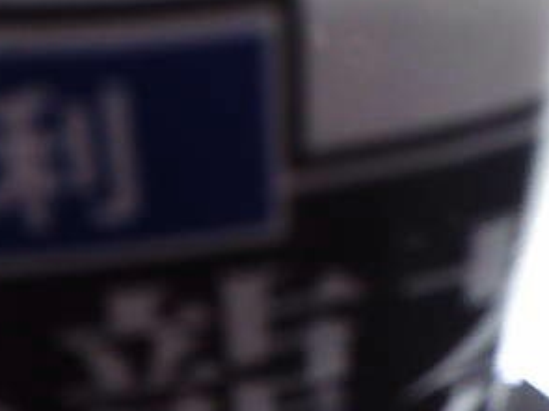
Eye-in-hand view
> Tell me if the spot at pixel (358, 211) is farther away than the spot at pixel (391, 324). Write 1 for yes and 0 for no.
0
> Depth to the spot at pixel (6, 172), please. [centimeters]
around 6.4 cm
> Q: distance between the spot at pixel (159, 363) and the spot at pixel (358, 211), in centimeters?
around 1.9 cm
> Determine whether the spot at pixel (471, 272) is positioned farther from the camera than the spot at pixel (194, 279). Write 1 for yes and 0 for no.
1
> What is the Euclidean distance between the spot at pixel (471, 272) and the spot at pixel (6, 172), in centimeters?
around 10.9 cm
